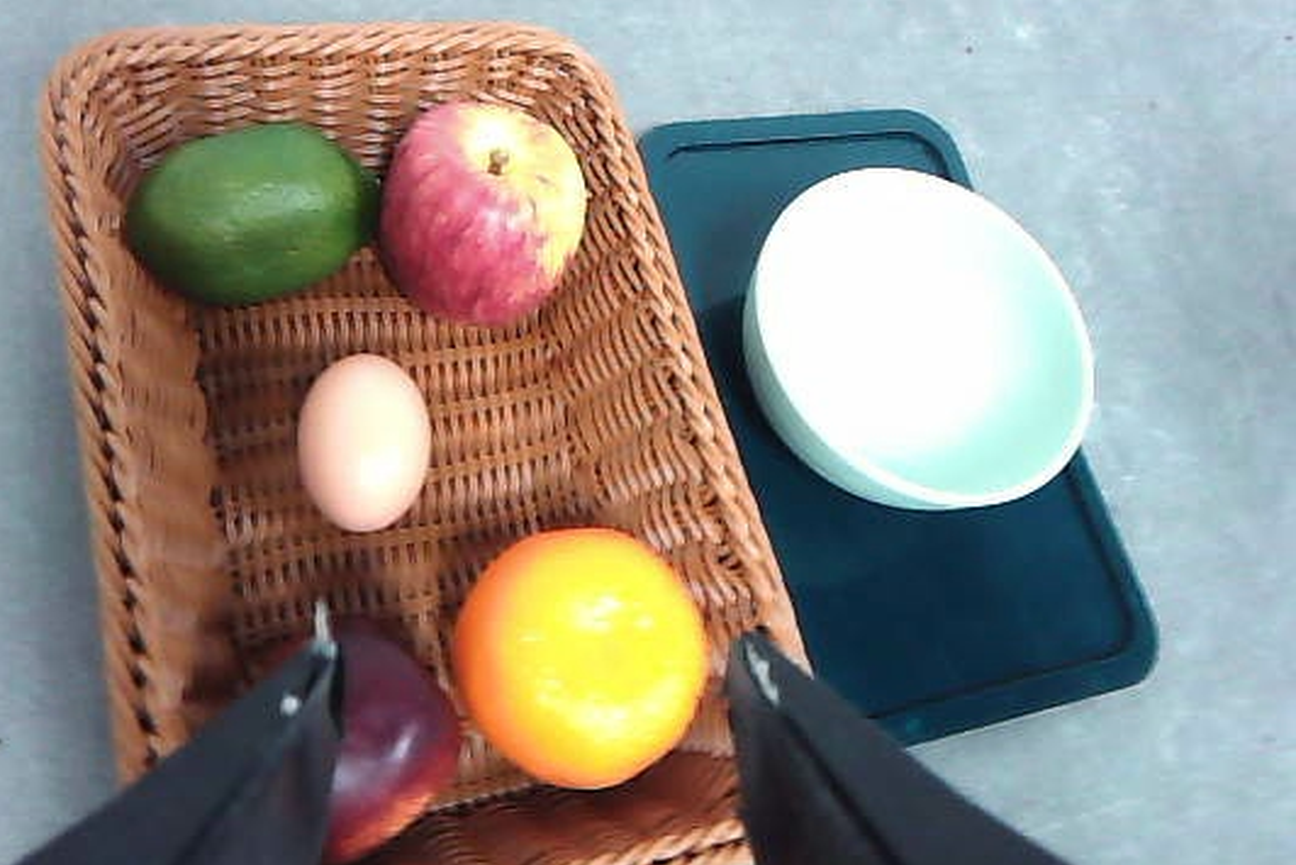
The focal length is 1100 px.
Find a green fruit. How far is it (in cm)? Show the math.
Position in the image: (242, 218)
Edge pixels: (130, 244), (376, 183)
Size in the image = sqrt((376 - 130)^2 + (244 - 183)^2) = 253 px
Physical size ≈ 8.3 cm
Distance from the camera = focal length * physical size / size in the image = 1100 * 8.3 / 253 = 36.1 cm
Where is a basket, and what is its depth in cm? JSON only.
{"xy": [578, 413], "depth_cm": 41.1}
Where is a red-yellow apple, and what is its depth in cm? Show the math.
Position in the image: (486, 188)
Edge pixels: (458, 321), (506, 107)
Size in the image = sqrt((506 - 458)^2 + (321 - 107)^2) = 219 px
Physical size ≈ 7.5 cm
Distance from the camera = focal length * physical size / size in the image = 1100 * 7.5 / 219 = 37.7 cm
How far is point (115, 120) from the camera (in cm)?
36.9
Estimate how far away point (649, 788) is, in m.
0.353
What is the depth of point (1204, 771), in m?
0.442
